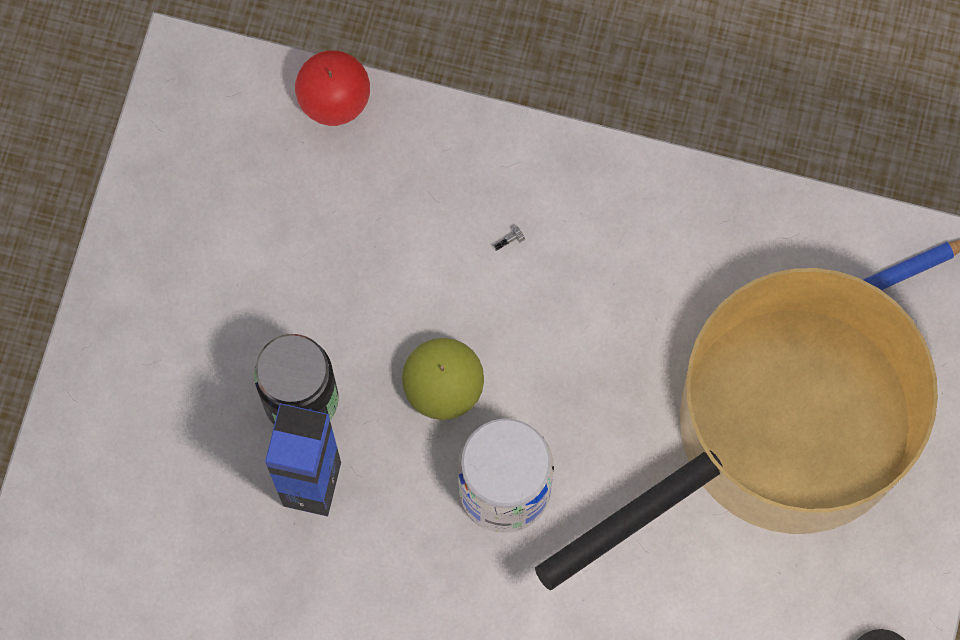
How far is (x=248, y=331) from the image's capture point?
87.23 inches

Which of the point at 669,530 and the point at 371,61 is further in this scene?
the point at 371,61

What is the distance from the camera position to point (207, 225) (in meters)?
2.239

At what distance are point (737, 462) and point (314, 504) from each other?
35.4cm

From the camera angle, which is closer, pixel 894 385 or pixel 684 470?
pixel 684 470

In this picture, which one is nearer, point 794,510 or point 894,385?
point 794,510

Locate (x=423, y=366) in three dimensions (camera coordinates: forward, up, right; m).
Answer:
(2.146, -0.038, -0.046)

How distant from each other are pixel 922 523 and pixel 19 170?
1338mm

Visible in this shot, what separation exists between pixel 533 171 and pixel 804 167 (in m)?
0.907

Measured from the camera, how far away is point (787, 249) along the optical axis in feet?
7.326

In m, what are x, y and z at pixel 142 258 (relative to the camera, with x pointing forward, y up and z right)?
(2.232, 0.052, -0.287)

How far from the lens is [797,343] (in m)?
2.208

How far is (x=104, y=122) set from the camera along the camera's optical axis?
10.191ft

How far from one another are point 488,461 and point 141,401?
0.321 metres

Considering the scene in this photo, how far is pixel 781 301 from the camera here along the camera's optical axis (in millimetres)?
2187

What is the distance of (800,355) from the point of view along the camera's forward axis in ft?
7.236

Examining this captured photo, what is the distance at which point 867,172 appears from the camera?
308.9cm
